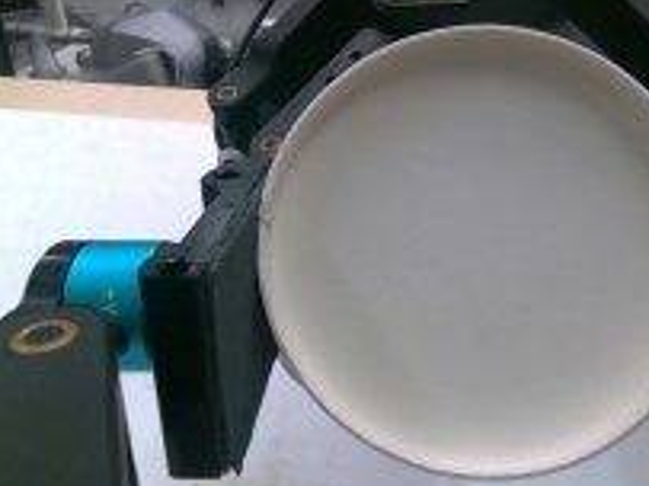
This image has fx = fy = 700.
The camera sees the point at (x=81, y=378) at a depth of 6.7 cm.
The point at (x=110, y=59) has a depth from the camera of 199.8 cm.
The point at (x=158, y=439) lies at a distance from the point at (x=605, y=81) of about 26.8 cm.
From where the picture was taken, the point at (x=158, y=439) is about 30.5 cm away.
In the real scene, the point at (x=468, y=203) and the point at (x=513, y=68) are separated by 1.7 cm, point to point.
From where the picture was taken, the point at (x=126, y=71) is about 189.1 cm away.
